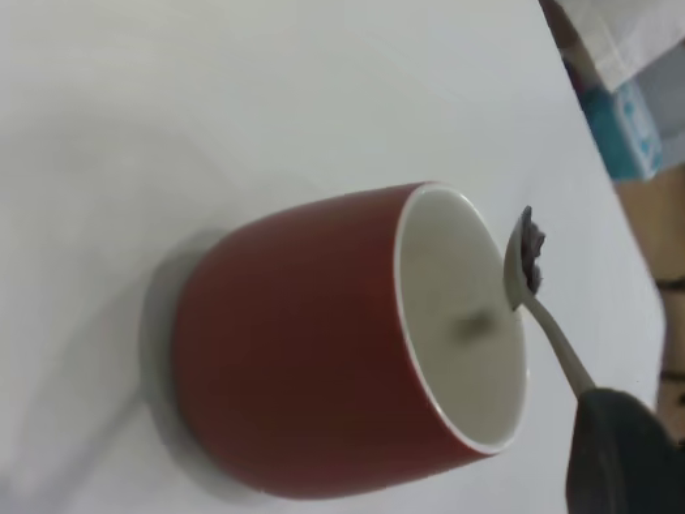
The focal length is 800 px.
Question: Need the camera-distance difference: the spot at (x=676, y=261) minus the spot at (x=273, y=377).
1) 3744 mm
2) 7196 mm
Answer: 1

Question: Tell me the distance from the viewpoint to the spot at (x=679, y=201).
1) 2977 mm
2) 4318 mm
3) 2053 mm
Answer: 2

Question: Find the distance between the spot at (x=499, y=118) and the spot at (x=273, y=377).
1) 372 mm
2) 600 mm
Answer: 1

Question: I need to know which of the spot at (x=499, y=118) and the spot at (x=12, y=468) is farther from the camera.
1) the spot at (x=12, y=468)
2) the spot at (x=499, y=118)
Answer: 2

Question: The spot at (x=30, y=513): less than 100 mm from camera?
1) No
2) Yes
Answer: 1

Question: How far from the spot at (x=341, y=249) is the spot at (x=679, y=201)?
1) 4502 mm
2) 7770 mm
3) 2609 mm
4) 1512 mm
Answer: 1

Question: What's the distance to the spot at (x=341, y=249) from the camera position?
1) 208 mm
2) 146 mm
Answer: 1

